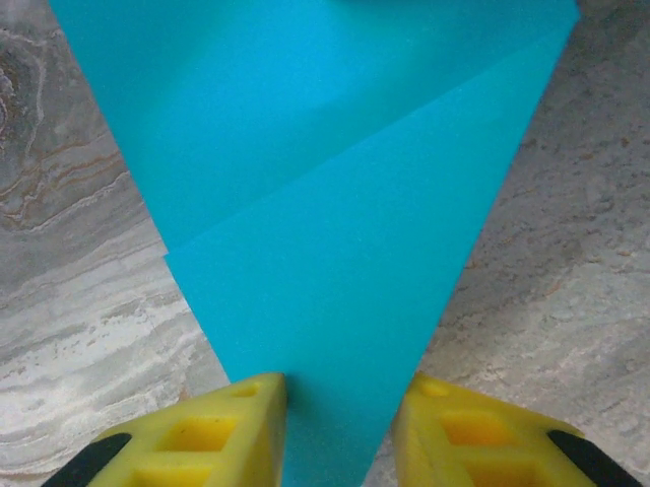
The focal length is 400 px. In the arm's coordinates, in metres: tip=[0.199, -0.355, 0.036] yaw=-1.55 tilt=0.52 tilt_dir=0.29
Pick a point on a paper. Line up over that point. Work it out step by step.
Paper: pixel (325, 203)
Where the gripper would land: (335, 393)
Gap right in the image ≈ -0.001 m
Gap up in the image ≈ 0.043 m
Image right, in the arm's axes = (cos(yaw), sin(yaw)) = (cos(-1.55), sin(-1.55)) = (0.021, -1.000)
Image up, in the arm's axes = (-sin(yaw), cos(yaw)) = (1.000, 0.021)
Move = gap right × image right + gap up × image up = -0.001 × (0.021, -1.000) + 0.043 × (1.000, 0.021) = (0.043, 0.002) m
Target = tip + move = (0.199, -0.355) + (0.043, 0.002) = (0.242, -0.353) m
Distance to move = √(0.043² + 0.002²) = 0.043 m
Lined up before the move (within 0.02 m)? 0.043 ≥ 0.02, so no
